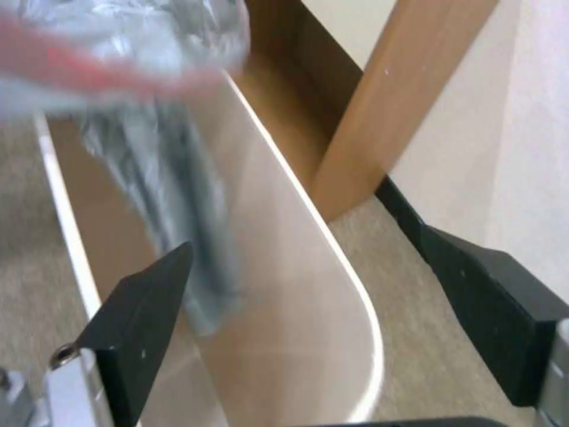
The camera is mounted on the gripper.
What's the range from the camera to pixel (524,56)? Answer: 500 mm
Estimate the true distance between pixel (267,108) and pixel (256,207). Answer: 403 mm
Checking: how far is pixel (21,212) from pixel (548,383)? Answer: 532 mm
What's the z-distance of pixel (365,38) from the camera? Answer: 365 mm
